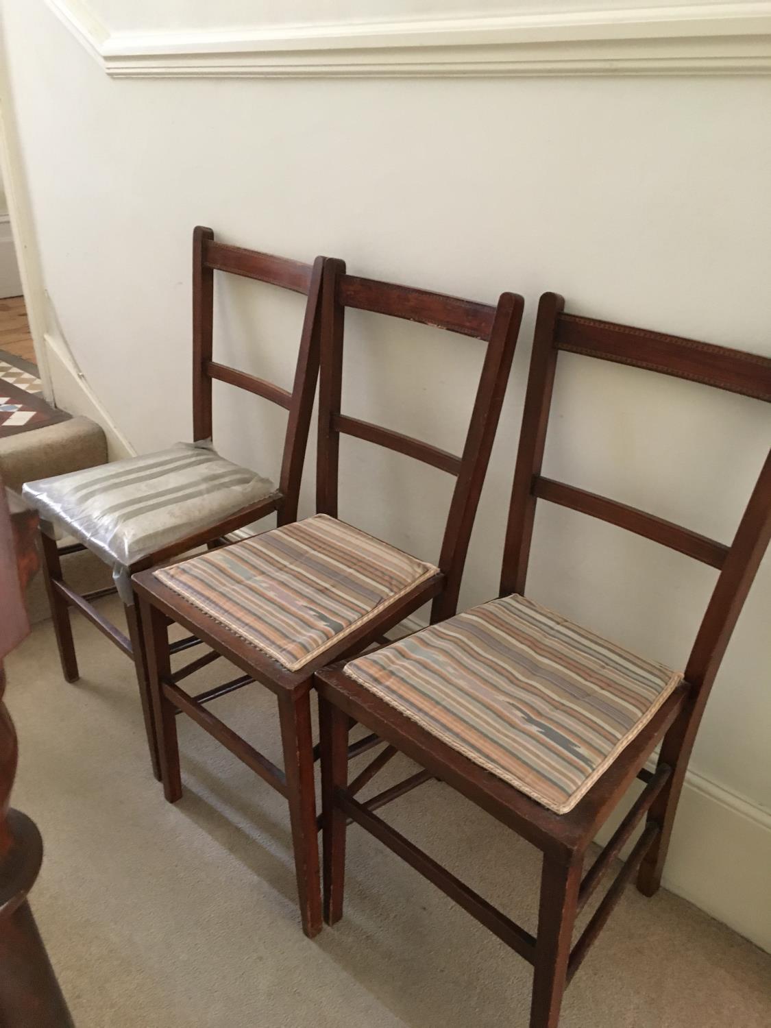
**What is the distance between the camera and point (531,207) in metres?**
1.50 m.

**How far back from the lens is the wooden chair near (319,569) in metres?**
1.61 m.

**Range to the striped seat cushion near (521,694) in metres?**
1.36 m.

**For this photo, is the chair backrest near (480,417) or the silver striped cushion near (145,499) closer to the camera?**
The chair backrest.

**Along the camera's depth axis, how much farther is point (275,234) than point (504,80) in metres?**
0.41 m.

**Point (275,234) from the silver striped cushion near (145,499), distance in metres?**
0.53 m.

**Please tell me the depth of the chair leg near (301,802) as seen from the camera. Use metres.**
1.49 m.

